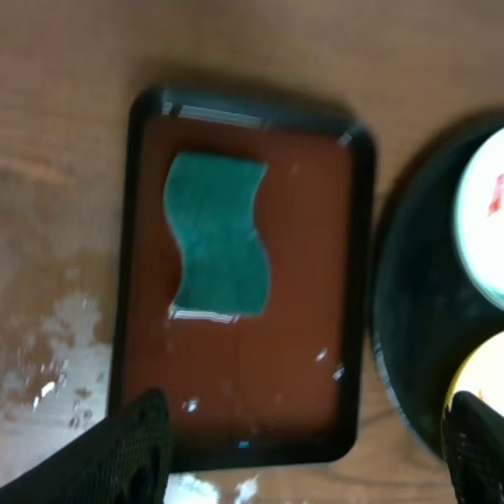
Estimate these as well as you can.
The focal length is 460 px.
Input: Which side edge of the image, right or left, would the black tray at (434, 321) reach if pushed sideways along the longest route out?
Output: left
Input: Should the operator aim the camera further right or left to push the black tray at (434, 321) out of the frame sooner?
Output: left
